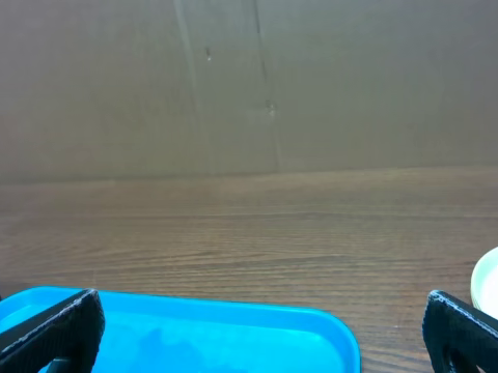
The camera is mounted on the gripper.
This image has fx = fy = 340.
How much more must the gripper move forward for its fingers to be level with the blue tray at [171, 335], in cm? 16.6 centimeters more.
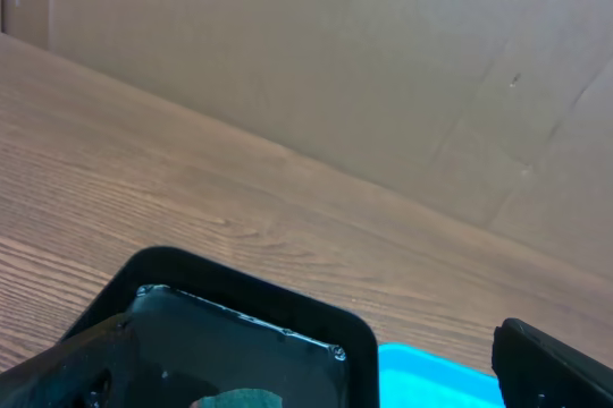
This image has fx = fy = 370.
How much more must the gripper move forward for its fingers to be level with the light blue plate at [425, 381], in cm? 14.4 centimeters more.
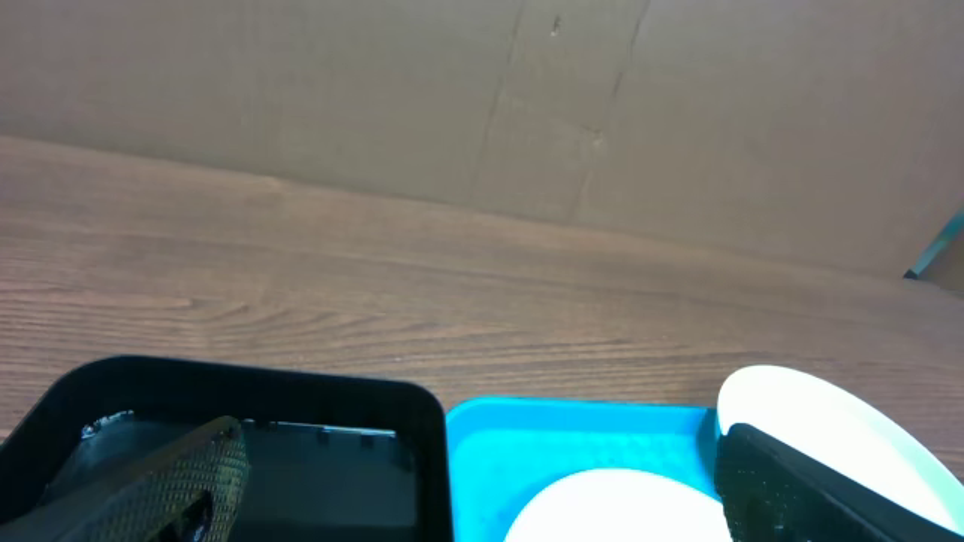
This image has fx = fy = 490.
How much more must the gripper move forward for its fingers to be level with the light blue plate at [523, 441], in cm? 16.8 centimeters more.
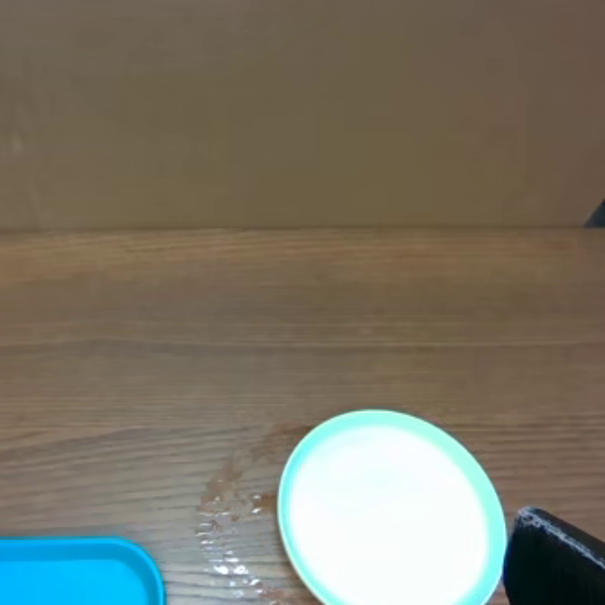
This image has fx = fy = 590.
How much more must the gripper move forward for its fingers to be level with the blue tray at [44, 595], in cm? 26.0 centimeters more.
